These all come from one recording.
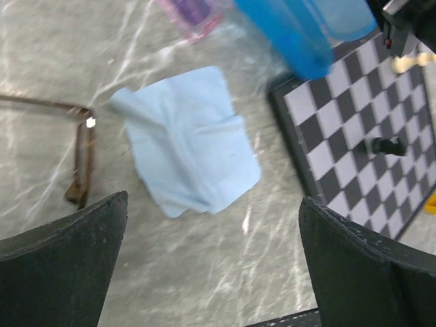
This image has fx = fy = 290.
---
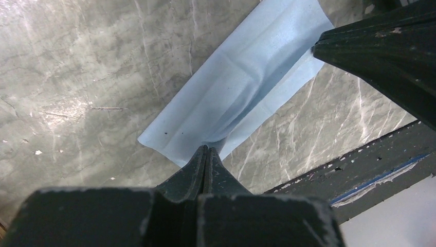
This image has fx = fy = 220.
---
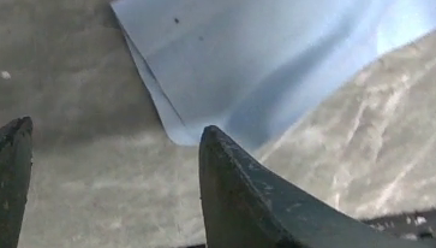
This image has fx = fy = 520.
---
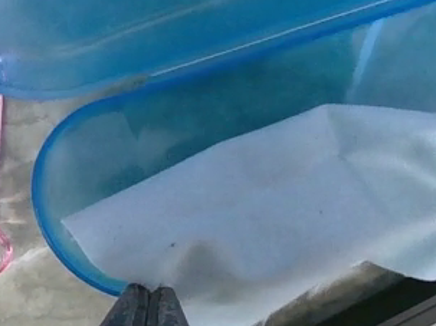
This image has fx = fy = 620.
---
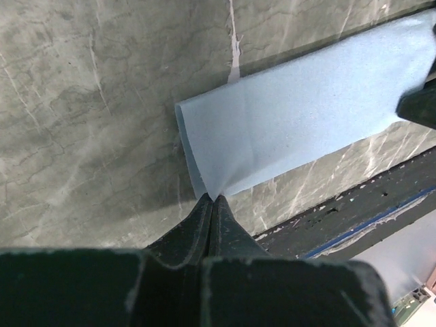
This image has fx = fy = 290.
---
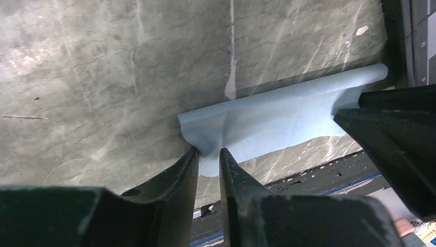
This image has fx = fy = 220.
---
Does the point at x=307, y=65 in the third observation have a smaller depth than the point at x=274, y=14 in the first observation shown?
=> Yes.
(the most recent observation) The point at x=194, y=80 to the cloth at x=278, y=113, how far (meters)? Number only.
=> 0.062
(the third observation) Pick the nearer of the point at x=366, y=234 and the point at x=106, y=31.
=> point at x=366, y=234
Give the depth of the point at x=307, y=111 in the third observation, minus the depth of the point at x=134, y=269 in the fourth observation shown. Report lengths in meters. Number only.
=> 0.049
